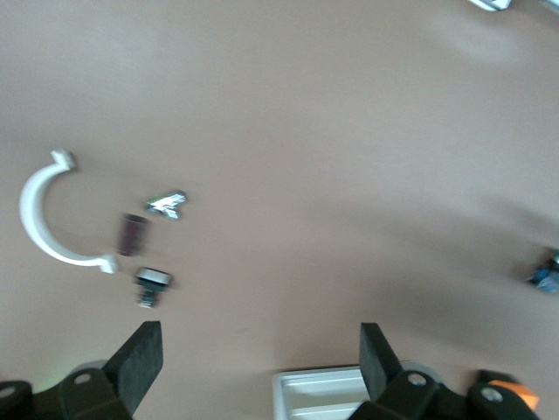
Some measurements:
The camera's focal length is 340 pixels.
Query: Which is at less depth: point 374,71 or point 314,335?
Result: point 374,71
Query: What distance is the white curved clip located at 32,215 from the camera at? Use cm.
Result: 51.0
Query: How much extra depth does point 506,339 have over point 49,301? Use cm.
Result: 10.4
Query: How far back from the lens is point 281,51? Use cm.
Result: 50.3
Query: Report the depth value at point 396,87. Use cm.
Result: 53.0
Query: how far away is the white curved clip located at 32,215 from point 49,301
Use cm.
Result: 15.3
